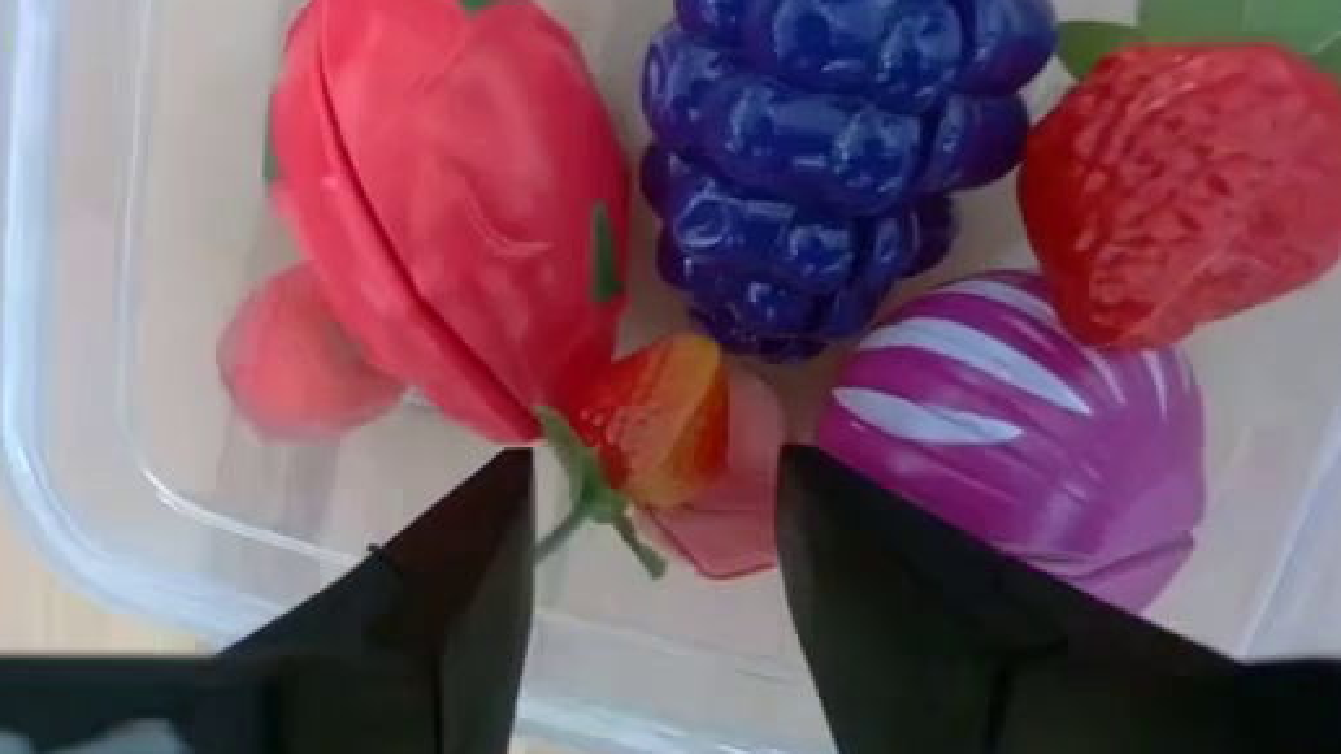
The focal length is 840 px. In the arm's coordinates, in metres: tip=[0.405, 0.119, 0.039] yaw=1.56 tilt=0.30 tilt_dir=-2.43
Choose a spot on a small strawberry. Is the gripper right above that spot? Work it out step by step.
Small strawberry: at (653, 414)
Where the gripper would land: (655, 480)
Gap right in the image ≈ 0.000 m
Gap up in the image ≈ 0.008 m
Image right, in the arm's axes = (cos(yaw), sin(yaw)) = (cos(1.56), sin(1.56)) = (0.011, 1.000)
Image up, in the arm's axes = (-sin(yaw), cos(yaw)) = (-1.000, 0.011)
Move = gap right * image right + gap up * image up = 0.000 * (0.011, 1.000) + 0.008 * (-1.000, 0.011) = (-0.008, 0.000) m
Target = tip + move = (0.405, 0.119) + (-0.008, 0.000) = (0.397, 0.119) m
Length of the move = sqrt((-0.008)^2 + 0.000^2) = 0.008 m
Lined up (within 0.02 m)? 0.008 < 0.02, so yes
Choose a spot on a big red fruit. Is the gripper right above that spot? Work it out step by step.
Big red fruit: at (440, 180)
Where the gripper would land: (655, 480)
Gap right in the image ≈ -0.026 m
Gap up in the image ≈ 0.038 m
Image right, in the arm's axes = (cos(yaw), sin(yaw)) = (cos(1.56), sin(1.56)) = (0.011, 1.000)
Image up, in the arm's axes = (-sin(yaw), cos(yaw)) = (-1.000, 0.011)
Move = gap right * image right + gap up * image up = -0.026 * (0.011, 1.000) + 0.038 * (-1.000, 0.011) = (-0.038, -0.026) m
Target = tip + move = (0.405, 0.119) + (-0.038, -0.026) = (0.367, 0.093) m
Length of the move = sqrt((-0.038)^2 + (-0.026)^2) = 0.046 m
Lined up (within 0.02 m)? 0.046 >= 0.02, so no
